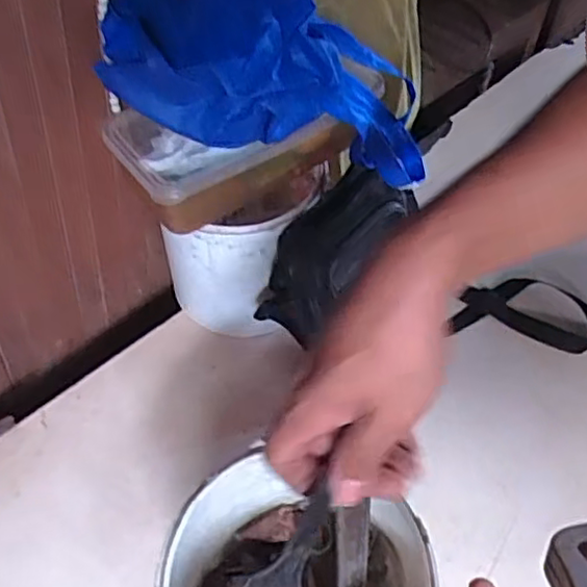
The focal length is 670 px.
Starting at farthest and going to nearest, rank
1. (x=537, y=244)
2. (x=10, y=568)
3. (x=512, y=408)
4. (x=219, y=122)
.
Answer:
(x=512, y=408)
(x=10, y=568)
(x=219, y=122)
(x=537, y=244)

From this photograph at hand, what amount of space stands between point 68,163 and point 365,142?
292 mm

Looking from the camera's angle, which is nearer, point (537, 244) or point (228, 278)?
point (537, 244)

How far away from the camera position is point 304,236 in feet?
2.119

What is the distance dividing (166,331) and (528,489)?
1.373 ft

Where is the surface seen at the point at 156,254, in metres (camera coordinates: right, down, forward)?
(-0.175, -0.053, 0.869)

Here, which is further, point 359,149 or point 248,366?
point 248,366

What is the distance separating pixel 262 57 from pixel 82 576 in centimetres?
48.0

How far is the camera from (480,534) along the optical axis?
655 millimetres

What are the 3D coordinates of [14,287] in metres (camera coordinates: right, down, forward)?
(-0.289, -0.009, 0.712)

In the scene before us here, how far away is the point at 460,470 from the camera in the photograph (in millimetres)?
687

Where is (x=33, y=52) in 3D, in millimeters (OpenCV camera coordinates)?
(-206, -192, 524)

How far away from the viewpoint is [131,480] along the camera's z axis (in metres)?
0.687

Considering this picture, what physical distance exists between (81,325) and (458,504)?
1.596 ft

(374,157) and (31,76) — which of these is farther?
(374,157)

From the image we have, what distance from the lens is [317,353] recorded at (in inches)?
13.93

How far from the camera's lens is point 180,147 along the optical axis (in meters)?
0.581

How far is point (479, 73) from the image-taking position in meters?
1.090

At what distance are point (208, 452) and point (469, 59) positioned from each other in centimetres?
75.7

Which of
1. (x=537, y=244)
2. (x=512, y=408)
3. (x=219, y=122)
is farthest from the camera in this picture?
(x=512, y=408)

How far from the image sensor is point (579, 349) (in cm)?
77.3

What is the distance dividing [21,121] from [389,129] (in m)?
0.340

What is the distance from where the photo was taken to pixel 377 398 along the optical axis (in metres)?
0.335
